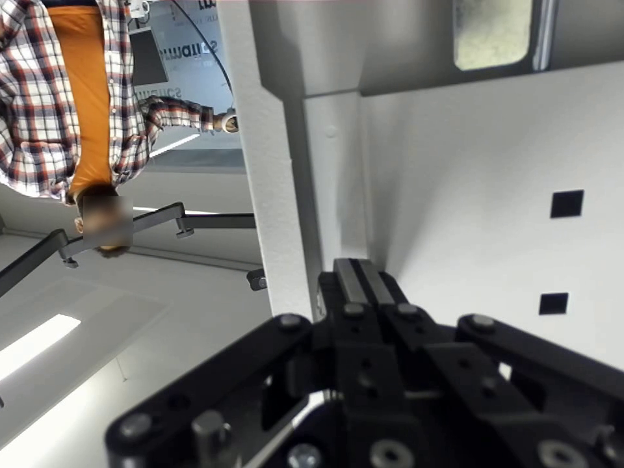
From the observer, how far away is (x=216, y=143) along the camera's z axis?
13.057 ft

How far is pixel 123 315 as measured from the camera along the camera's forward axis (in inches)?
110.25

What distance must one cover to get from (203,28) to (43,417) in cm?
279.4

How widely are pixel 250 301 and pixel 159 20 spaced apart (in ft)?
7.28

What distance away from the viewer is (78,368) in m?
2.29

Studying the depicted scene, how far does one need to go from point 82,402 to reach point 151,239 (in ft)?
7.72

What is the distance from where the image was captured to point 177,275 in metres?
3.78

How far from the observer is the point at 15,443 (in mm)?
1902

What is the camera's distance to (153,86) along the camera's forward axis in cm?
348.4

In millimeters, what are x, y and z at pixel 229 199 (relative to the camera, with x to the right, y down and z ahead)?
(-723, -296, 3802)

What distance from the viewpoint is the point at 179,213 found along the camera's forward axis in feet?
2.91

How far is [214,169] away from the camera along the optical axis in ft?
12.42

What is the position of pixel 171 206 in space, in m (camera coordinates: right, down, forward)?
(-0.285, -0.056, 0.880)

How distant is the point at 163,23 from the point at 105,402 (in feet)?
8.72

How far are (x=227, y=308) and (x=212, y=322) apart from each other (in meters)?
0.22

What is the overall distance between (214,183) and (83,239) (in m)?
3.08

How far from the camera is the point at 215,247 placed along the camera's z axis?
405.5 centimetres

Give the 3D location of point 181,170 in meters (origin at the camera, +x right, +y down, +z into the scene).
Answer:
(-1.185, -0.573, 3.915)
